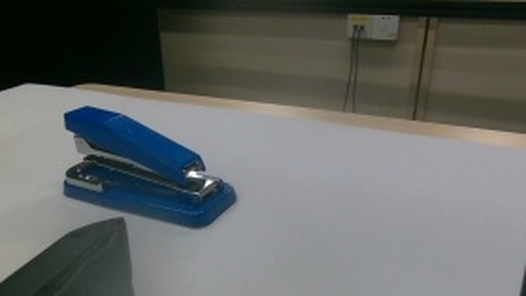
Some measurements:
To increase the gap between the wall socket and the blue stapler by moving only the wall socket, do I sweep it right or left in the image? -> Right.
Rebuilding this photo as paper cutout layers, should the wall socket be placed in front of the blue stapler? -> No.
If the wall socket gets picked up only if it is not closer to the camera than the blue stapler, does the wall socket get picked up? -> Yes.
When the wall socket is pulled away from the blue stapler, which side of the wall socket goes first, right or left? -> Right.
